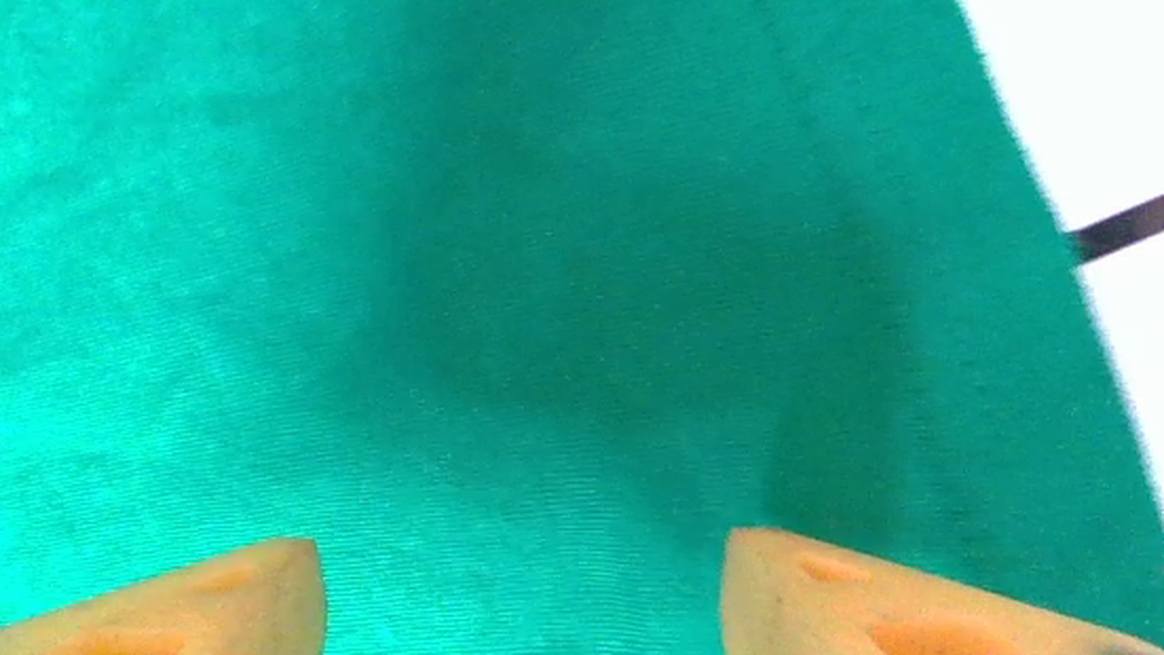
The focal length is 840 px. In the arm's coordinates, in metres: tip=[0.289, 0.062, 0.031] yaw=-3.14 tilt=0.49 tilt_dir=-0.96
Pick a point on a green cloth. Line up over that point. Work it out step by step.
Green cloth: at (472, 172)
Spot straight below the gripper: (566, 513)
Offset right in the image ≈ -0.012 m
Offset up in the image ≈ 0.047 m
Image right, in the arm's axes = (cos(yaw), sin(yaw)) = (cos(-3.14), sin(-3.14)) = (-1.000, -0.002)
Image up, in the arm's axes = (-sin(yaw), cos(yaw)) = (0.002, -1.000)
Move = offset right × image right + offset up × image up = -0.012 × (-1.000, -0.002) + 0.047 × (0.002, -1.000) = (0.012, -0.047) m
Target = tip + move = (0.289, 0.062) + (0.012, -0.047) = (0.301, 0.015) m
Length of the move = √(0.012² + (-0.047)²) = 0.049 m
Already lined up (within 0.02 m)? 0.049 ≥ 0.02, so no
